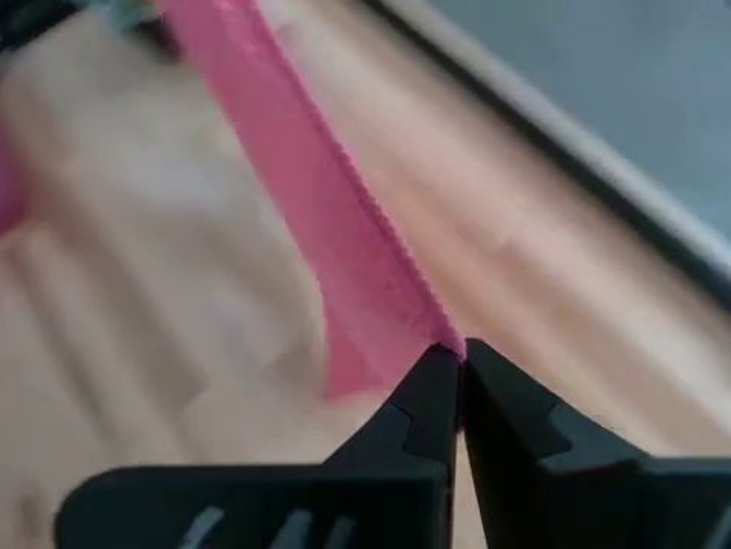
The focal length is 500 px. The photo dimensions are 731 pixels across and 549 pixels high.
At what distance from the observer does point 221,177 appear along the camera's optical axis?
46.4 centimetres

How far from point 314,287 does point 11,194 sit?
0.301 metres

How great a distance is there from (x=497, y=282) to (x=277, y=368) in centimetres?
18.2

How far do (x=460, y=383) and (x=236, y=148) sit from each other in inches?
17.00

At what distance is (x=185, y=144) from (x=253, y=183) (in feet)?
0.288

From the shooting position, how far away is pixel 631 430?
32.1 cm

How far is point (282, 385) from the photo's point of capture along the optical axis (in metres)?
0.382

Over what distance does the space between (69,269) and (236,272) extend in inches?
6.12

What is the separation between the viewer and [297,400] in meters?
0.375

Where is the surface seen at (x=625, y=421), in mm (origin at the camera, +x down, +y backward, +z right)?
(102, -324, 180)

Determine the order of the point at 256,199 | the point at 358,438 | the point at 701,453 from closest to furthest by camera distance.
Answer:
1. the point at 358,438
2. the point at 701,453
3. the point at 256,199

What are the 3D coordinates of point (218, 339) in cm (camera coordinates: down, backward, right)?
(5.2, -40.6, -11.6)

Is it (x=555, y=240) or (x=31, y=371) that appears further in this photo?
(x=31, y=371)

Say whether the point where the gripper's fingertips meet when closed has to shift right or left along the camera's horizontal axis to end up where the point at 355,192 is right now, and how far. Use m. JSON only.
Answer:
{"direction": "left", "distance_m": 0.024}

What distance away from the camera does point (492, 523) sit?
7.7 centimetres

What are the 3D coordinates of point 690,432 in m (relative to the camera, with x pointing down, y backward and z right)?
(0.107, -0.313, 0.221)

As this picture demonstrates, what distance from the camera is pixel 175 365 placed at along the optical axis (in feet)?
1.327

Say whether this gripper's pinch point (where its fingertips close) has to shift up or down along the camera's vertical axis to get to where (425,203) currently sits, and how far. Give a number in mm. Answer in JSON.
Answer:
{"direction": "up", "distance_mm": 79}

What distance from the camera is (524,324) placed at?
1.187 ft

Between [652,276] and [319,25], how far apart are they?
401mm

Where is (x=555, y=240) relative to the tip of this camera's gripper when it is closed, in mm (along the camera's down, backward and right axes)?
(-46, -273, 130)

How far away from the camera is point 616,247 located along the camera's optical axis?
369mm

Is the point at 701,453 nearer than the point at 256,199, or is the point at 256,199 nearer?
the point at 701,453

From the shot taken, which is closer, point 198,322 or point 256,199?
point 198,322

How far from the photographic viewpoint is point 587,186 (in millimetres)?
392

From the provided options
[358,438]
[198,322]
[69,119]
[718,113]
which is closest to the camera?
[358,438]

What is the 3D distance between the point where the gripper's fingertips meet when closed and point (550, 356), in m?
0.270
